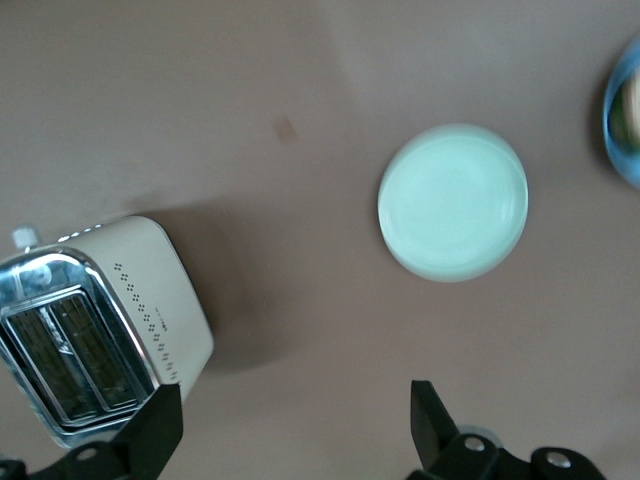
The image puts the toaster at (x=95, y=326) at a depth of 0.417 m.
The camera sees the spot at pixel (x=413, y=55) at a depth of 0.492 m.
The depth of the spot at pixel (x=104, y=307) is 0.402 m.
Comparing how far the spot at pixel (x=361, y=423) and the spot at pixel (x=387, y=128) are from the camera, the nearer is the spot at pixel (x=387, y=128).
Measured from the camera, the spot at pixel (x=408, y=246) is 0.547 m away.
